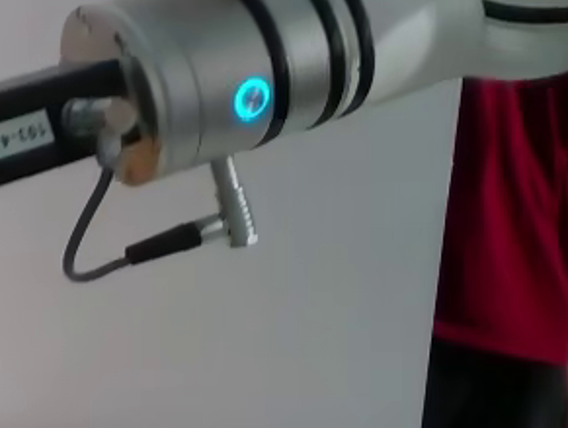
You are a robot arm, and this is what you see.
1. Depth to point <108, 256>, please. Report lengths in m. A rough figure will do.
The z-distance from the camera to point <108, 256> is 0.85 m.
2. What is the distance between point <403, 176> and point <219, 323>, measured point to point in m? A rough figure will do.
distance from point <403, 176> to point <219, 323> is roughly 0.16 m
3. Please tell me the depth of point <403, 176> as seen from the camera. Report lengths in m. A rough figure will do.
Relative to the camera, point <403, 176> sits at a depth of 0.83 m.
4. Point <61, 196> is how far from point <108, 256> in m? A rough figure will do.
Point <61, 196> lies at a distance from point <108, 256> of about 0.06 m.
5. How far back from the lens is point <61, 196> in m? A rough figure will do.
The depth of point <61, 196> is 0.85 m.
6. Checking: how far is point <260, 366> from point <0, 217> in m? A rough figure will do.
Taking depth into account, point <260, 366> and point <0, 217> are 0.22 m apart.
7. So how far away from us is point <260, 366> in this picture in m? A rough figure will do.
From the lens, point <260, 366> is about 0.84 m away.
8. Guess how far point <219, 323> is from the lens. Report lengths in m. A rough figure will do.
In this image, the depth of point <219, 323> is roughly 0.84 m.
